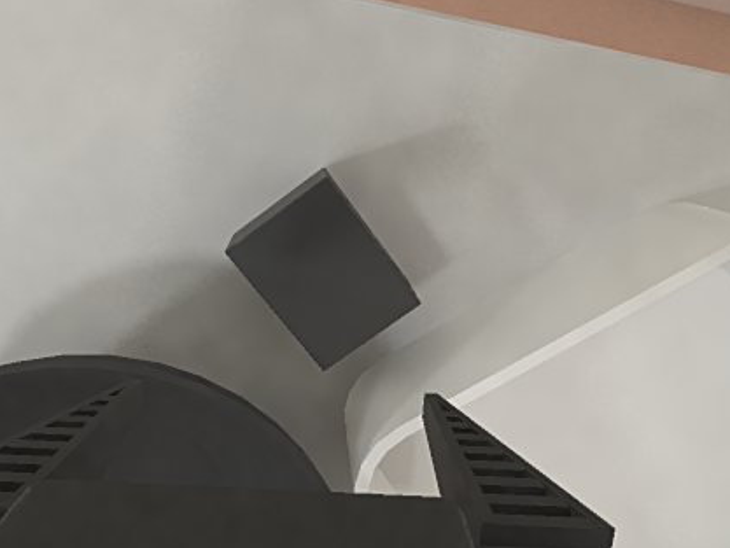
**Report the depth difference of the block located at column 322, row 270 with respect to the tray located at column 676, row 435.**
approximately -6.9 cm

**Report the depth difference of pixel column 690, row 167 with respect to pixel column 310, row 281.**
approximately 3.1 cm

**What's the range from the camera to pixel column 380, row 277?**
approximately 19.8 cm

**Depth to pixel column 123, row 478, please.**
approximately 23.8 cm

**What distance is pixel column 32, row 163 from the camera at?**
approximately 19.7 cm

